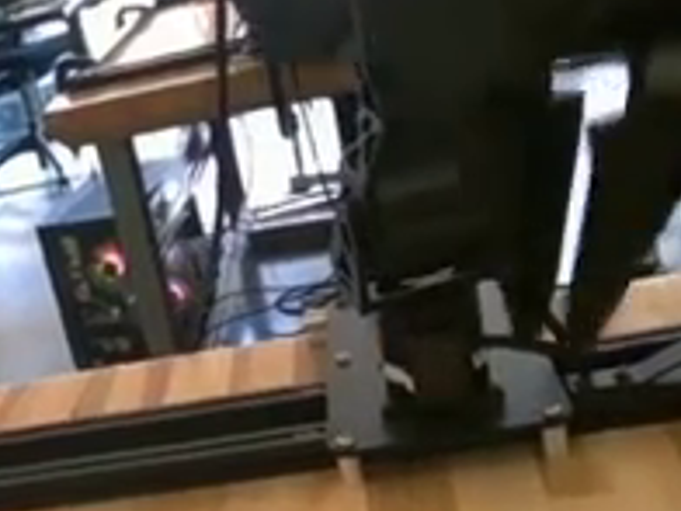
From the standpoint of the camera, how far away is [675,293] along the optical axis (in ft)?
2.42

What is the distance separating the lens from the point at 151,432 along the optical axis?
0.68 metres

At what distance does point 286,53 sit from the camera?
54.4cm

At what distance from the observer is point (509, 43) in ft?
0.97

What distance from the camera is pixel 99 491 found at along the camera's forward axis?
643 mm

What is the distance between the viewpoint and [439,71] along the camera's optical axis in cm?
30.7

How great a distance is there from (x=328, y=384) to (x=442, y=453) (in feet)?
0.26

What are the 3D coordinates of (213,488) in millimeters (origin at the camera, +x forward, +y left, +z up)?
(633, 73, -133)

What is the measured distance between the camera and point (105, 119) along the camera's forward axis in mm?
1883

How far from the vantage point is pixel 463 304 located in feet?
1.98

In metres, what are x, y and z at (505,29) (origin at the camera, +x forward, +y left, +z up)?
(0.296, -0.038, 0.054)

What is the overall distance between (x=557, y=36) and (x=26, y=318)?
3.15 m

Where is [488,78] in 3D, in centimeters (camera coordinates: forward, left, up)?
(30.2, -3.5, 4.4)

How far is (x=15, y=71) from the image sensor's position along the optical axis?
432.6 cm
